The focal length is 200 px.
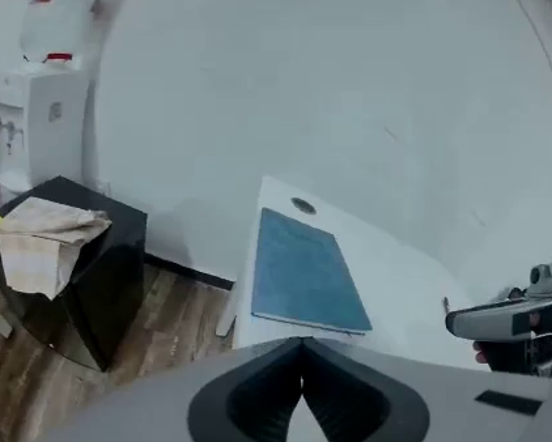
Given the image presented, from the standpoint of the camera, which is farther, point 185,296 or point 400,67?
point 185,296

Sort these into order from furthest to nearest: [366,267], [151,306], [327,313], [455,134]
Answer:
[151,306], [455,134], [366,267], [327,313]

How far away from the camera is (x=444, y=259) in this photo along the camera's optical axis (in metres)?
0.941

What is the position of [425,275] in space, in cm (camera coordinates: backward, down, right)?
(-48.5, 15.9, 45.3)

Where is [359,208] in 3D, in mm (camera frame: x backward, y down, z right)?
(-811, -58, 358)

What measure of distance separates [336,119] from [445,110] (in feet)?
1.559

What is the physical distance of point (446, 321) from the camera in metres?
0.139

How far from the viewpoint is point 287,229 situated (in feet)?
1.043

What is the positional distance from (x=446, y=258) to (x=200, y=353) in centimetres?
144.0

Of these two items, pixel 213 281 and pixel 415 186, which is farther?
pixel 213 281

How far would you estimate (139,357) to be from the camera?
0.599 meters

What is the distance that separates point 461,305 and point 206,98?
1.090 m

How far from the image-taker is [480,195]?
745mm

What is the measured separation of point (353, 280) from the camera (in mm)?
295

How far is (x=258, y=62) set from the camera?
0.570 metres

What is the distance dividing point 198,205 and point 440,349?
897mm

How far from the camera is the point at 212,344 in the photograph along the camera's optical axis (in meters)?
0.780

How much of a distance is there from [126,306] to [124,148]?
62.2cm

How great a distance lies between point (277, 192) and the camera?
46.6 centimetres

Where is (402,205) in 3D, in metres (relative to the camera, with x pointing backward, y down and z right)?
(-0.795, -0.079, 0.571)

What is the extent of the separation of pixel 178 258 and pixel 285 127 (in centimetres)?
78.3

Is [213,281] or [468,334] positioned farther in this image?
[213,281]

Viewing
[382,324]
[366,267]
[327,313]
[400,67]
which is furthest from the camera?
[400,67]
